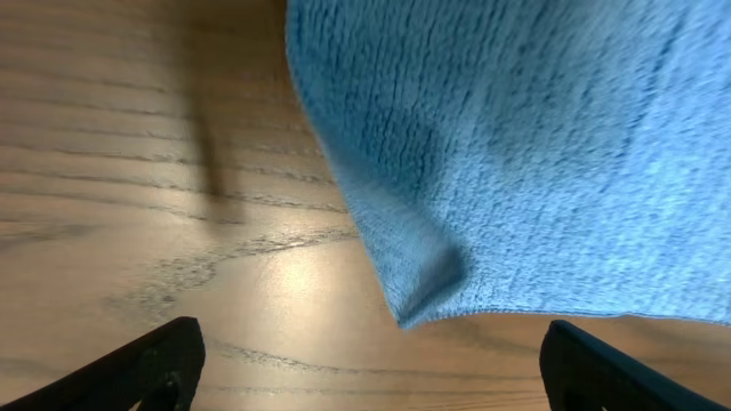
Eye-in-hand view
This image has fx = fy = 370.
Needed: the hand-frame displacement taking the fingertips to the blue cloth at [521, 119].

Right: 5 cm / up: 4 cm / forward: 5 cm.

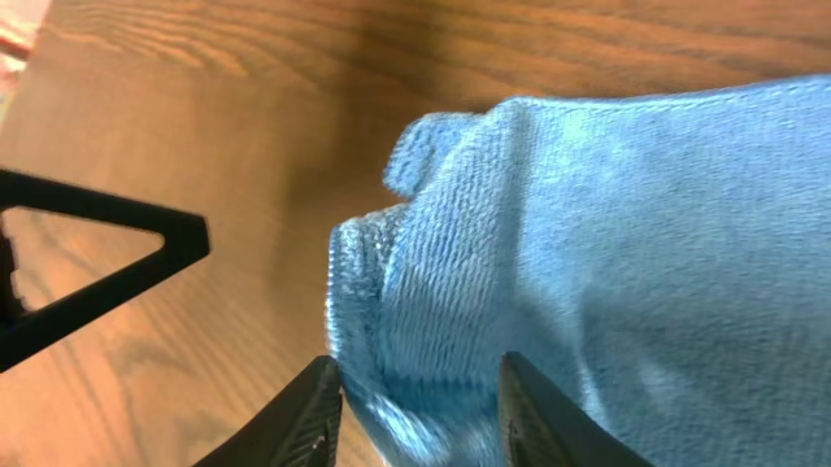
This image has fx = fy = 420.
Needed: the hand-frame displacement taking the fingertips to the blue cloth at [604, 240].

Right: 6 cm / up: 1 cm / forward: 5 cm.

